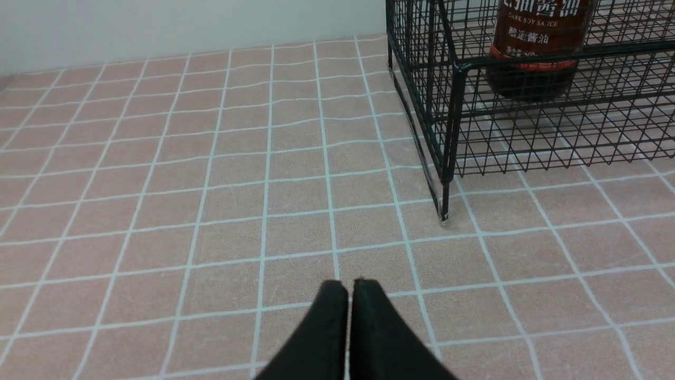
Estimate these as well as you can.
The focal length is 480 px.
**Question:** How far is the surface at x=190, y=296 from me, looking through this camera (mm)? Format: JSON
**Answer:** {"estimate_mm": 325}

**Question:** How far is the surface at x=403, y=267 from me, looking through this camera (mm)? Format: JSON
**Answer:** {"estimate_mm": 333}

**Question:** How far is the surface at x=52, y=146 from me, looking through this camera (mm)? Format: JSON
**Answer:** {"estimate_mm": 466}

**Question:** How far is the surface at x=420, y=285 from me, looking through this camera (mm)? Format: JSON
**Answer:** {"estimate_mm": 320}

